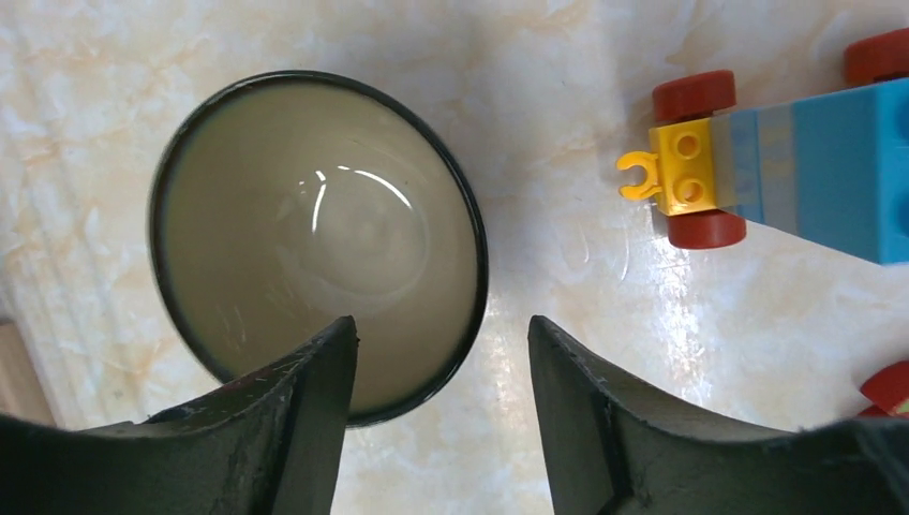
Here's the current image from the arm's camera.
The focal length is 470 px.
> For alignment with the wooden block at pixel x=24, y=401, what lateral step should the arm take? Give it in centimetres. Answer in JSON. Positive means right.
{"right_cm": -25.8}
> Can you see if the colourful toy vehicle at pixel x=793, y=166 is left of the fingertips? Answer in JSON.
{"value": false}
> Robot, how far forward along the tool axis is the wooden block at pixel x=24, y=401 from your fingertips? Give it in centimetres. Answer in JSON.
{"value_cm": 3.5}
